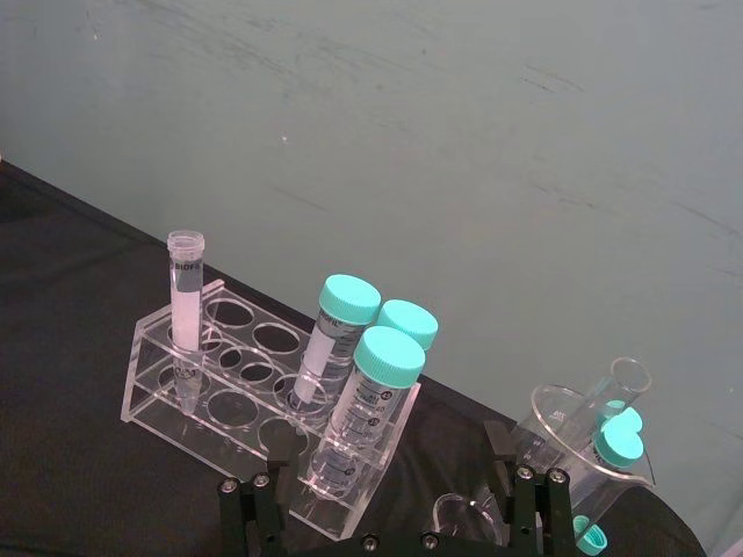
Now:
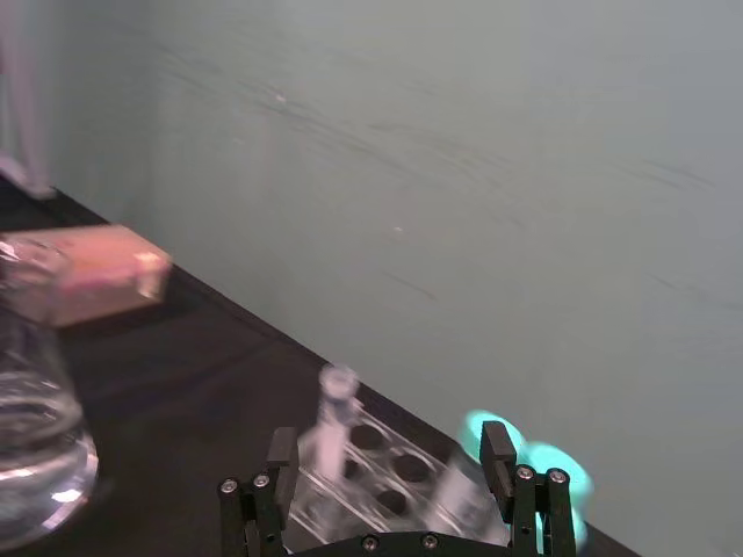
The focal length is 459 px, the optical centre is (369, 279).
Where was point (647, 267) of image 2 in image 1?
[518, 172]
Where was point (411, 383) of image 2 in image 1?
[305, 299]
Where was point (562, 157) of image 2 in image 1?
[443, 62]
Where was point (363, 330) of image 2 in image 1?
[254, 248]
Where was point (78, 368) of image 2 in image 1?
out of view
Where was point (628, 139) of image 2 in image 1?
[503, 45]
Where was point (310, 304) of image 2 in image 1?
[196, 224]
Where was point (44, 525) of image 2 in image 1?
out of view
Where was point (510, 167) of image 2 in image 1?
[393, 72]
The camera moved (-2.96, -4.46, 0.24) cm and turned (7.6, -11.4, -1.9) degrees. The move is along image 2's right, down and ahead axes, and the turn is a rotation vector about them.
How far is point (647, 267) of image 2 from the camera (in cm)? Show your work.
Match in image 1: (518, 172)
Lens distortion: small
Corrected for the turn = (518, 172) rotated by (-7.6, 11.4, 1.9) degrees = (626, 235)
Shift in y = 235 − 267 = -32 px
Pixels from centre = 235 − 279 = -44 px
Depth = (focal length × move down − pixels from centre × move ahead) / shift = (459 × (-4.46) − (-44) × 0.24) / (-32) = (-2047.14 − (-10.56)) / (-32) = -2036.58 / (-32) = 63.6 cm
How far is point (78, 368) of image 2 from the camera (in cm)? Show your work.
Match in image 1: out of view, so can't triangulate
Depth by eye ≈ 36.9 cm
